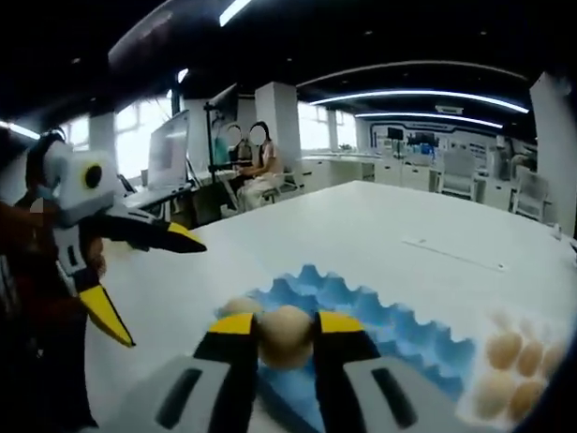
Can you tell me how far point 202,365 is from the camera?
4.9cm

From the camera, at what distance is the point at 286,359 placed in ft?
0.293

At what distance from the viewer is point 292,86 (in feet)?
12.974

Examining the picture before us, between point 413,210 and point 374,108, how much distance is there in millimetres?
6284

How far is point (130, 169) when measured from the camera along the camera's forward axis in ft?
9.841

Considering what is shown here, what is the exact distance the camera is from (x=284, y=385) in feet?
0.350

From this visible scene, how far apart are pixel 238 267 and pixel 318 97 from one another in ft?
19.261

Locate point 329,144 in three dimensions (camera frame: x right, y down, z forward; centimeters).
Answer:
(126.7, -223.4, 575.1)

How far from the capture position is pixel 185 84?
3.074m

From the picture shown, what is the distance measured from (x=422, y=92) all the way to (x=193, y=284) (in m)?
5.241

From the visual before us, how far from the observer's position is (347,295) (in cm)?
20.9

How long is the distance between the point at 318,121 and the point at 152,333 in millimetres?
6159

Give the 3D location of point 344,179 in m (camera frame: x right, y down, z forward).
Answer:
(0.966, -0.644, 3.279)

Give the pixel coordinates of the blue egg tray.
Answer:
[396, 332]

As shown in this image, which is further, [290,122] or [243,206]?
[290,122]

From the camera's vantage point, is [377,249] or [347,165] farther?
[347,165]

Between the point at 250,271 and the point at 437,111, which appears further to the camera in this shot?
the point at 437,111

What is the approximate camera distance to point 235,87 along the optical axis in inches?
53.42
